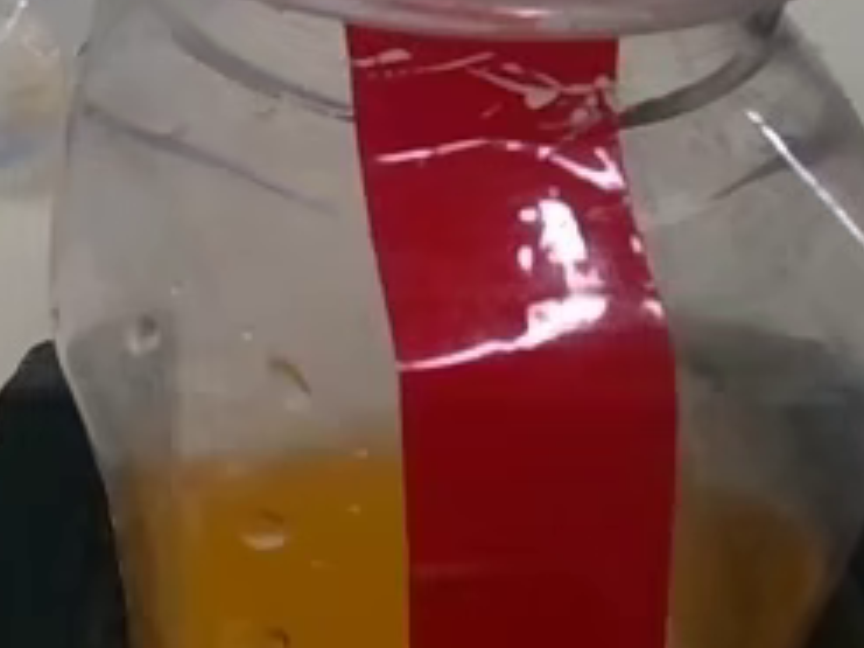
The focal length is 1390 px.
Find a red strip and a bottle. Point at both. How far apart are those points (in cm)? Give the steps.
Red strip: at (512, 260), depth: about 5.8 cm
Bottle: at (498, 327), depth: about 5.7 cm
Difference across the image: about 0.3 cm
Depth difference = 5.8 - 5.7 = 0.1 cm
Distance = sqrt(difference across the image^2 + depth difference^2) = sqrt(0.3^2 + 0.1^2) = 0.3 cm
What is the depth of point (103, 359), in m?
0.068
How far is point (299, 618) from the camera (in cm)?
6.2
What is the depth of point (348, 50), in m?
0.060
